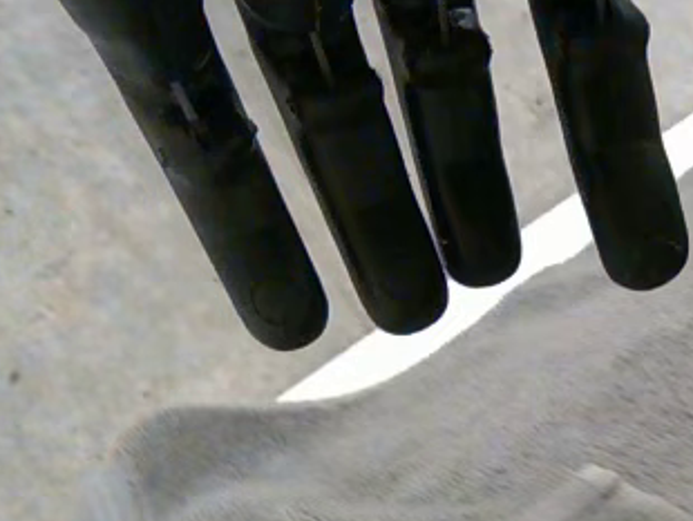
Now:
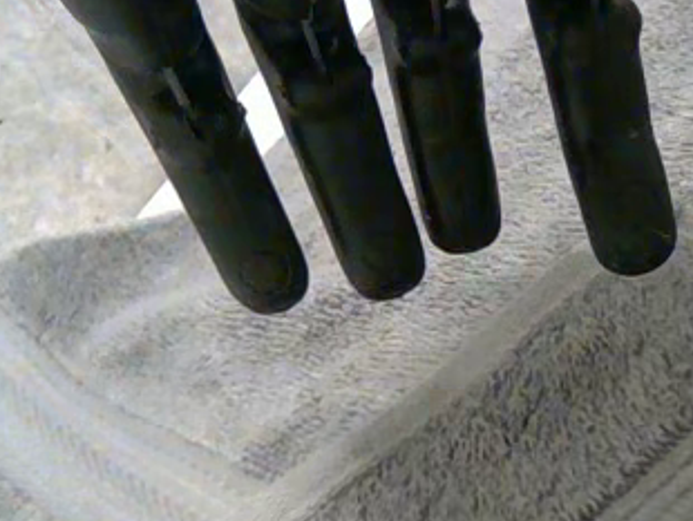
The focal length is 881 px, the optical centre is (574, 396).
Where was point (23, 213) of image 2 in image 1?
[206, 359]
